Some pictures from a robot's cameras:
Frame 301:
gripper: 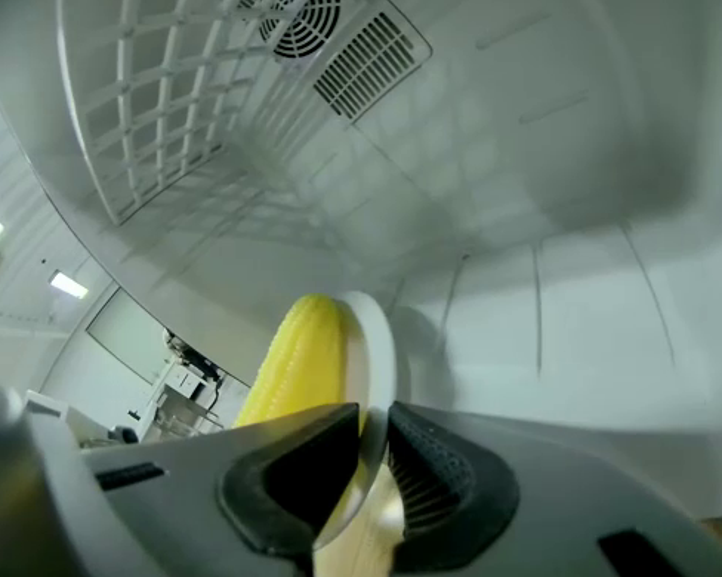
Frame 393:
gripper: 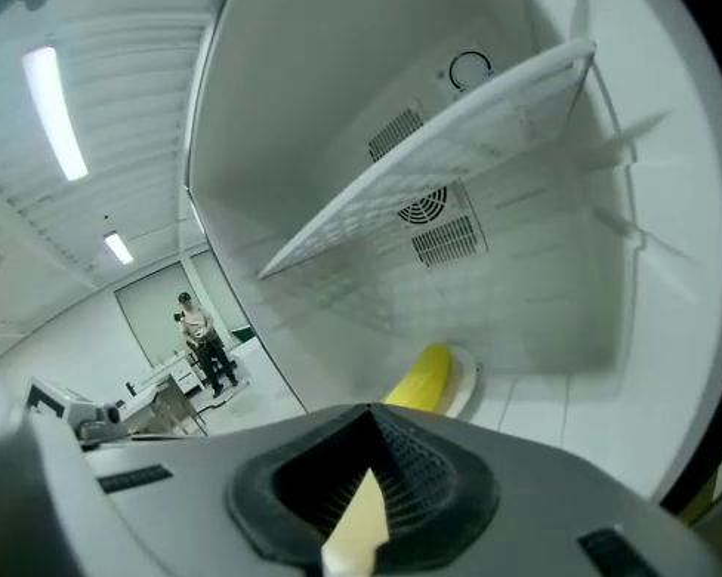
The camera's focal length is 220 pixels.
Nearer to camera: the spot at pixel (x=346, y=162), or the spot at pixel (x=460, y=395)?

spot at pixel (x=460, y=395)

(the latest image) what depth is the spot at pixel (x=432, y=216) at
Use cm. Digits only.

26.9

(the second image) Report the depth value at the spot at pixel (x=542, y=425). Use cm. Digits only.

15.0

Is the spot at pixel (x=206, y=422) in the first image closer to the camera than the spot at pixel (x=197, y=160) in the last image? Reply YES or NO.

NO

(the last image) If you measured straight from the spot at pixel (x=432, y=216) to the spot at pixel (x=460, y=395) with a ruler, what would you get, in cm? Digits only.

23.1

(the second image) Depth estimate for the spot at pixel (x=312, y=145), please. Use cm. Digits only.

30.7

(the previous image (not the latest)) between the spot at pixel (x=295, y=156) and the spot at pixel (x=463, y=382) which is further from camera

spot at pixel (x=295, y=156)

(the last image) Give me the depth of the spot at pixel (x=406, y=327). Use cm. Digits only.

39.0

